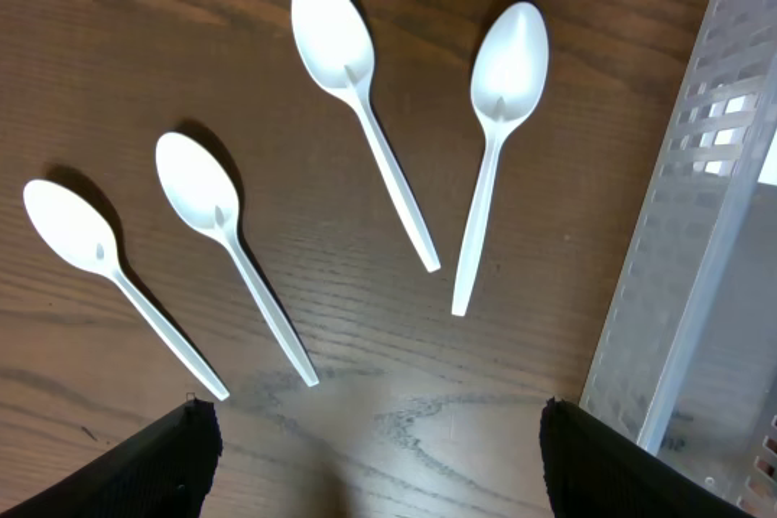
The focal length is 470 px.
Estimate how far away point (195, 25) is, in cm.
25.7
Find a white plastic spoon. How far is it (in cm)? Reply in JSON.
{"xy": [72, 228], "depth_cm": 27.2}
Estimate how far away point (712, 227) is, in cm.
18.1
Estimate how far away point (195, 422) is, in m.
0.093
